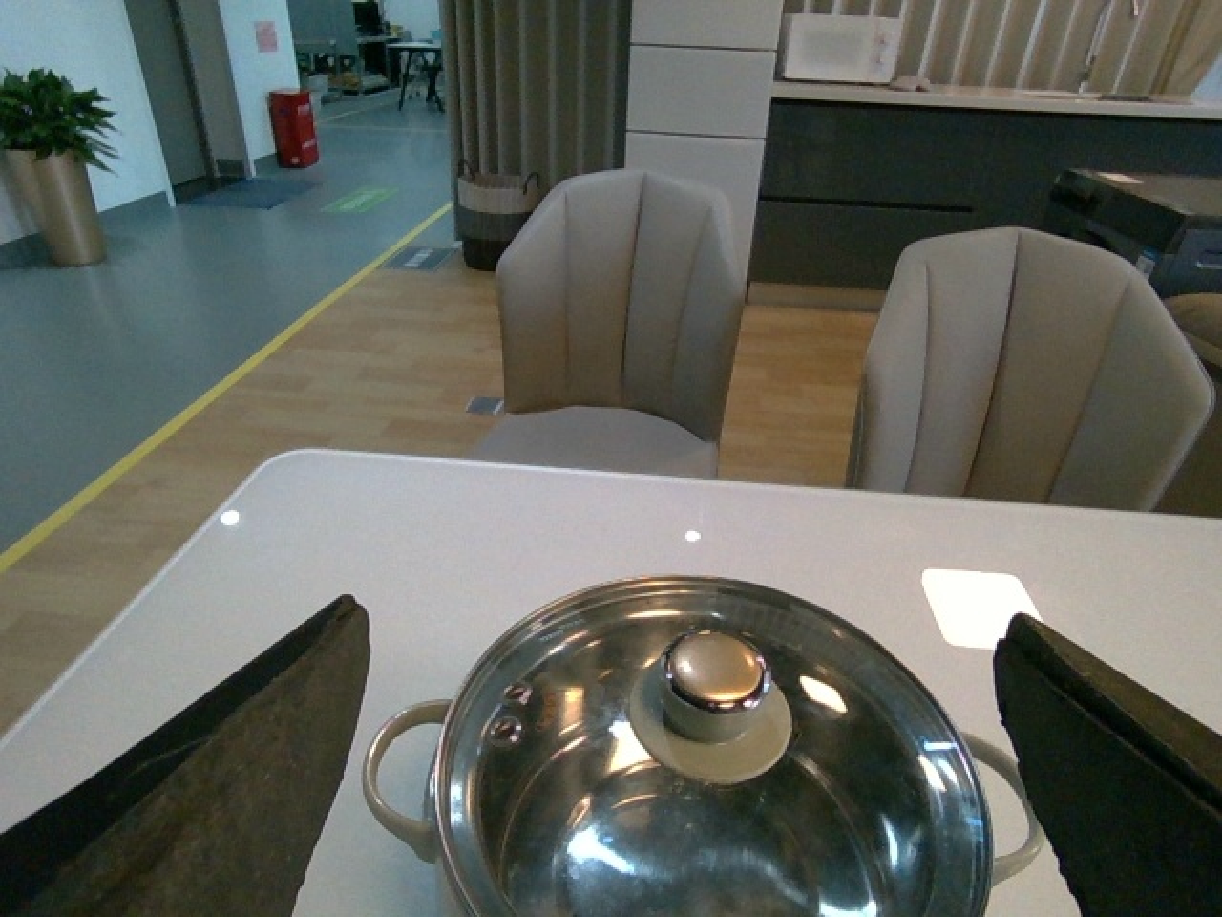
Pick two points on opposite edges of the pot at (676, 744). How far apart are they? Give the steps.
Physical size ≈ 32.0 cm
Edges: (371, 746), (988, 746)
Size in the image = 988 − 371 = 617 px
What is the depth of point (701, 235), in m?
1.423
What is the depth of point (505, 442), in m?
1.511
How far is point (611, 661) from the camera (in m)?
0.426
